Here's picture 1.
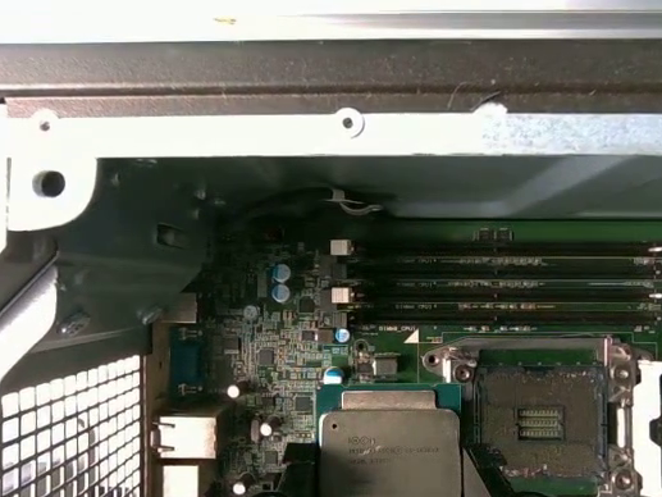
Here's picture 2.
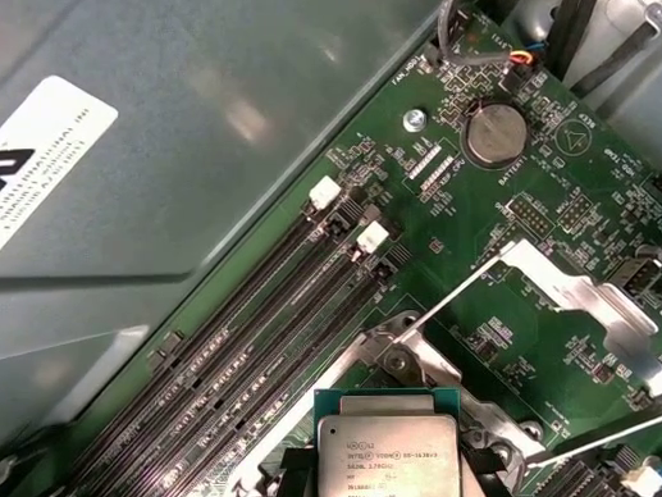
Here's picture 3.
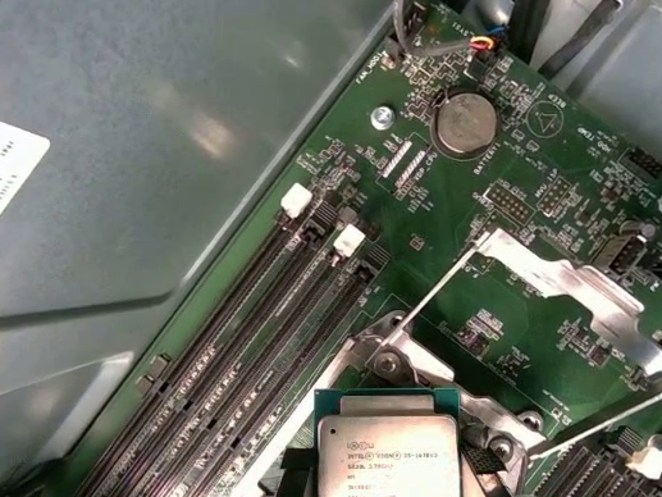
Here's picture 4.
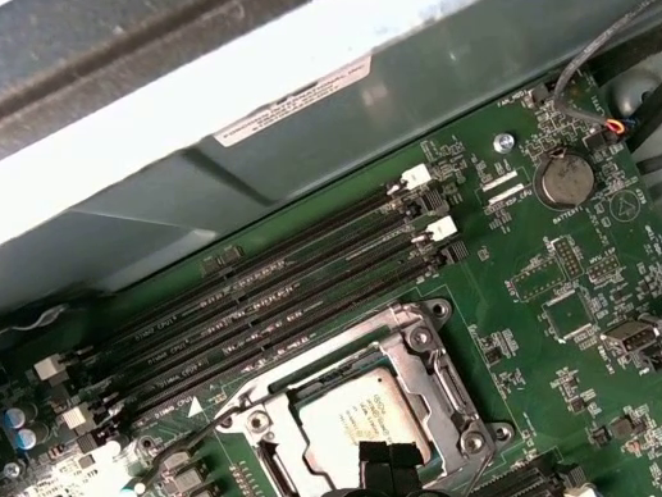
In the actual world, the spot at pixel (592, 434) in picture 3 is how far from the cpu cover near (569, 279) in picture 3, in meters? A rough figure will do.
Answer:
~0.07 meters
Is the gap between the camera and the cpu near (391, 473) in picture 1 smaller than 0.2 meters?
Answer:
Yes
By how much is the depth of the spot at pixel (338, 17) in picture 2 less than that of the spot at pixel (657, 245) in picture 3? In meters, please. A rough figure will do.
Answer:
0.05 meters
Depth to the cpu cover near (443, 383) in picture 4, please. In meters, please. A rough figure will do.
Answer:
~0.19 meters
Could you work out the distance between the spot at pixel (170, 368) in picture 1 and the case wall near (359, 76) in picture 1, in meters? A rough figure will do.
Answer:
~0.18 meters
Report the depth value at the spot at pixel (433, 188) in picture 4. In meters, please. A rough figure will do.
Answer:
~0.20 meters
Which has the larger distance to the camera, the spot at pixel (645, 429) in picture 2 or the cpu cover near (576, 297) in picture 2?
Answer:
The spot at pixel (645, 429) in picture 2
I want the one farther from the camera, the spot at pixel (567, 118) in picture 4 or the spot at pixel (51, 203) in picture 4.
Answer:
The spot at pixel (567, 118) in picture 4
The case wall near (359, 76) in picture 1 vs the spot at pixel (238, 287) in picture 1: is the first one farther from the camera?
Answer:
No
